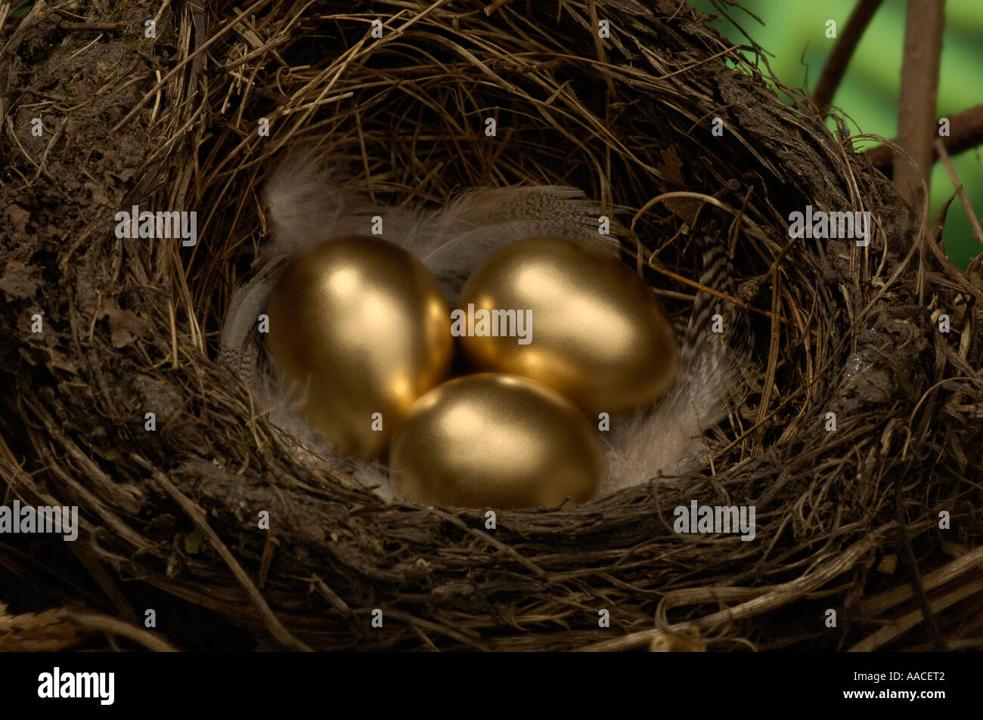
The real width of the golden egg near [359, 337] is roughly two centimetres.
